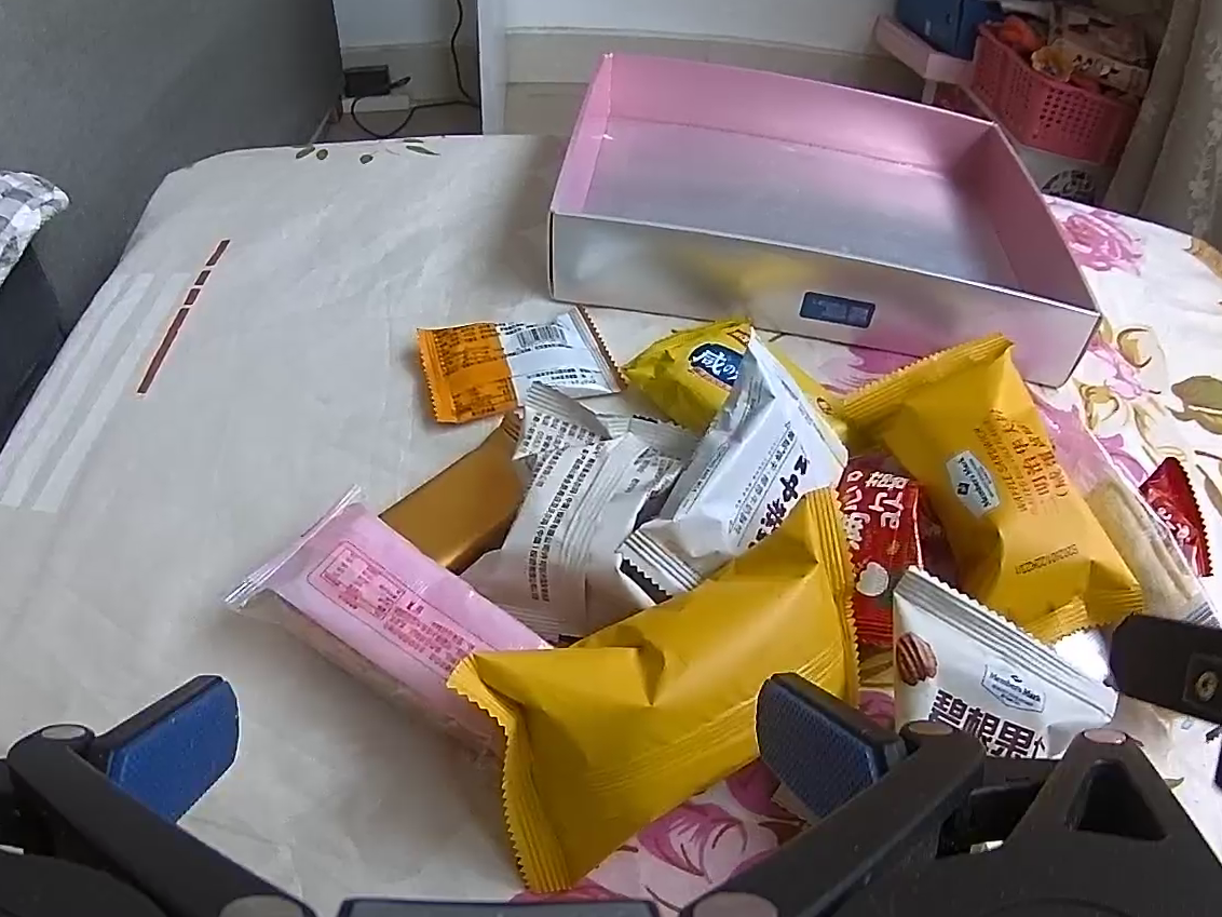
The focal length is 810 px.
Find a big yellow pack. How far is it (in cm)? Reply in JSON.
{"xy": [654, 701], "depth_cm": 18.0}
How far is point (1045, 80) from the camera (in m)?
0.716
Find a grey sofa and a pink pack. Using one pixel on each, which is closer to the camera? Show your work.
Grey sofa: pixel (72, 10), depth ≈ 41.8 cm
Pink pack: pixel (385, 603), depth ≈ 22.3 cm
Compare the depths: 22.3 < 41.8
Closer: pink pack
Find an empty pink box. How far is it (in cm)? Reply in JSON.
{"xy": [817, 279], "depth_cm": 30.3}
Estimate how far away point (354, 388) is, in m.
0.318
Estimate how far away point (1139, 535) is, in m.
0.206
